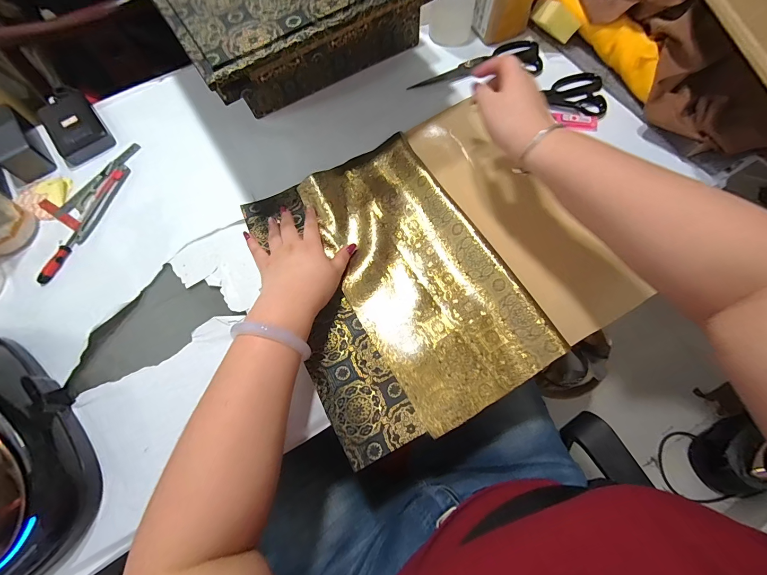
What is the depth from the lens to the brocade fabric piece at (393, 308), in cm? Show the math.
Edge pixels: (339, 165), (460, 425)
Physical span across the line of sight ~ 38.5 cm
Apparent span = sqrt((460 - 339)**2 + (425 - 165)**2) = 287 px
Focal length ~ 340 px
Distance from the camera = focal length * physical span / apparent span = 340 * 38.5 / 287 = 45.6 cm
